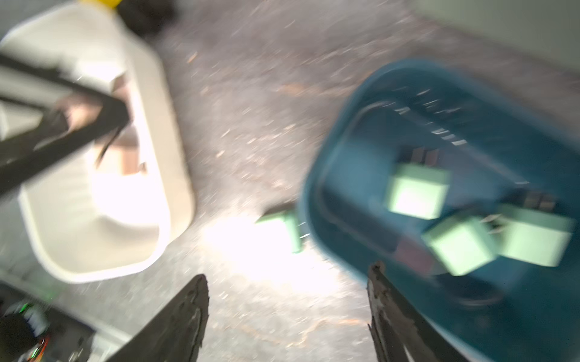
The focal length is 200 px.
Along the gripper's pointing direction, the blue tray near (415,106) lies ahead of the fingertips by 15.3 cm.
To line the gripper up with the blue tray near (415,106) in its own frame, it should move 13.0 cm right and 5.6 cm up.
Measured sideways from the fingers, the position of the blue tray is 13.0 cm right.
